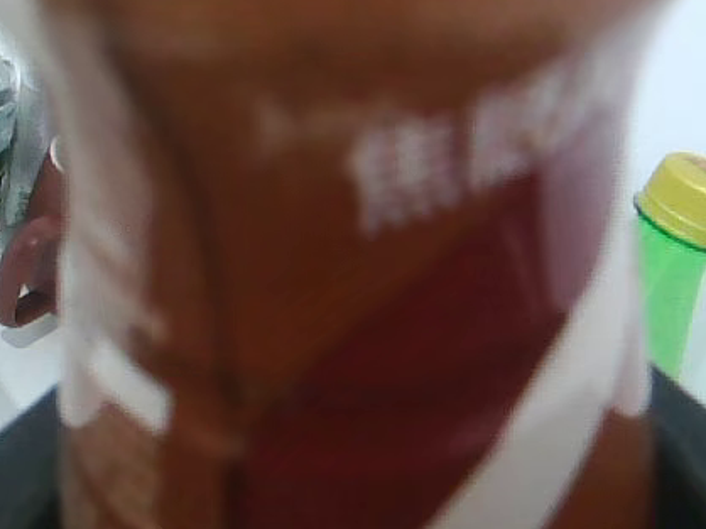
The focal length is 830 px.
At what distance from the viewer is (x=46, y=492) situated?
0.08 m

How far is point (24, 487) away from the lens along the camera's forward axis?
80 mm

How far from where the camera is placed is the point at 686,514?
7.8 cm

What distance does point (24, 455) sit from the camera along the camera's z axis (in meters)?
0.09
